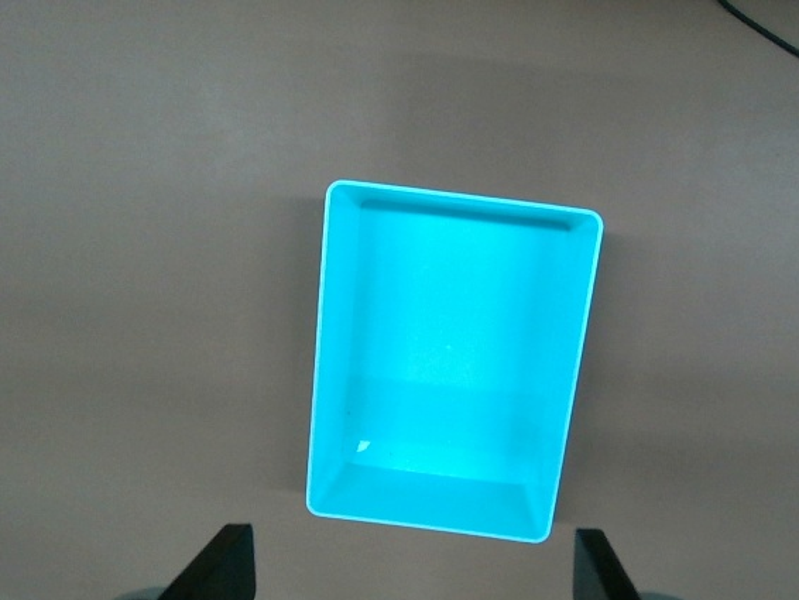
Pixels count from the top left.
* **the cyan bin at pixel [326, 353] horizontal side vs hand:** Left
